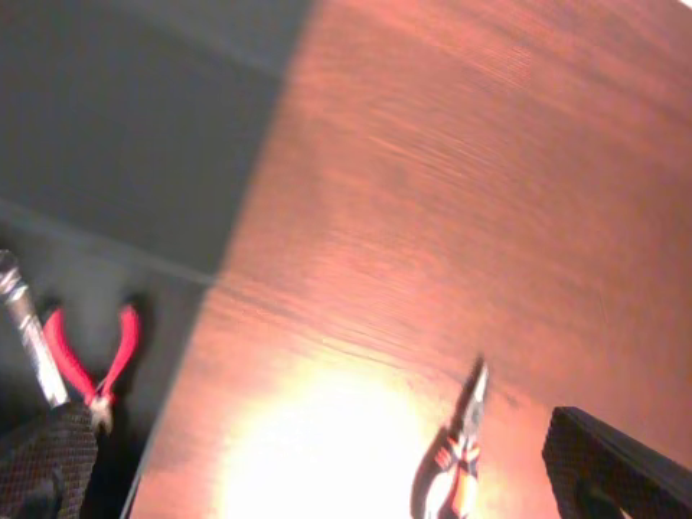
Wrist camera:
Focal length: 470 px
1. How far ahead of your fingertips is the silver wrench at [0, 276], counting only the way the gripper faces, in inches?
9.1 in.
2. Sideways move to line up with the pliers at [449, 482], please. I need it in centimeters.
Right by 12.3 cm.
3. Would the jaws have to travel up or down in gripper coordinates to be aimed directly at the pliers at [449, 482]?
Down.
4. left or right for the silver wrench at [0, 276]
Left.
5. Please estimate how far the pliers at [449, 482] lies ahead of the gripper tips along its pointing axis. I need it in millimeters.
245 mm.
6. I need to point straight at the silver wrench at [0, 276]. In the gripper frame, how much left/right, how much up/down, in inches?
Left by 9.3 in, then down by 3.2 in.
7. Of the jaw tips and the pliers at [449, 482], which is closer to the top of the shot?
The jaw tips.
